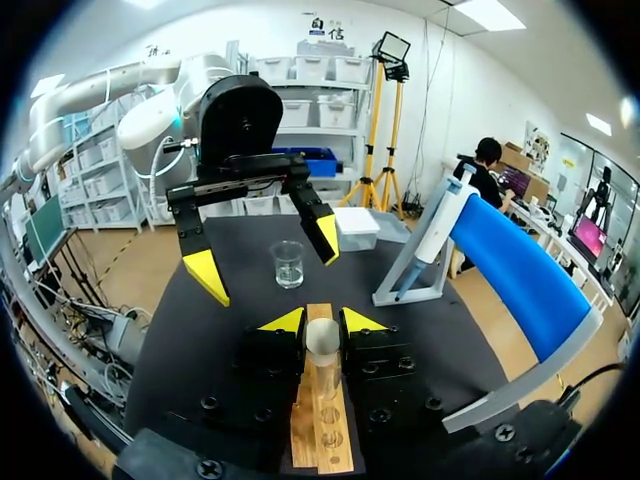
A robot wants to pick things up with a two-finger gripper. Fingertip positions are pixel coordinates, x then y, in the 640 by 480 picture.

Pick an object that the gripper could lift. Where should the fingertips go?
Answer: [[266, 263], [309, 260]]

